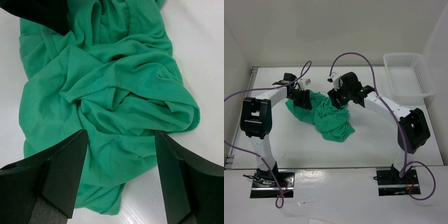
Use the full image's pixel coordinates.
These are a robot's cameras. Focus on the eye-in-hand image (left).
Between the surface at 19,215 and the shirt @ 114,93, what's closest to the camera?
surface at 19,215

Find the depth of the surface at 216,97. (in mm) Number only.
265

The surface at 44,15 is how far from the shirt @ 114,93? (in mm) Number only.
120

